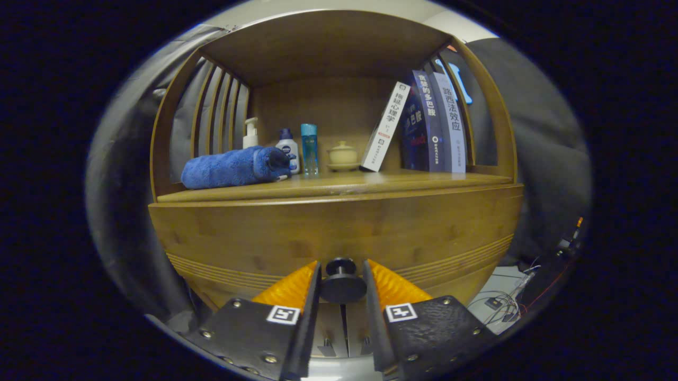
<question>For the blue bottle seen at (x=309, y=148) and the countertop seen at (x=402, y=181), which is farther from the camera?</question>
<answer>the blue bottle</answer>
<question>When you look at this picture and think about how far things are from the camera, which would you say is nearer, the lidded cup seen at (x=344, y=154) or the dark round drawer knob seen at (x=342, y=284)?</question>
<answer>the dark round drawer knob</answer>
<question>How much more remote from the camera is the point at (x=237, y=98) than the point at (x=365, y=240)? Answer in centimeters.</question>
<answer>19.7 centimeters</answer>
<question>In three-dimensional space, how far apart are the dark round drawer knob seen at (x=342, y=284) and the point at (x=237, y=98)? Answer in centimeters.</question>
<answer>54.4 centimeters</answer>
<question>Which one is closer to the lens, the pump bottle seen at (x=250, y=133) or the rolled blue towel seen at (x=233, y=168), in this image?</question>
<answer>the rolled blue towel</answer>
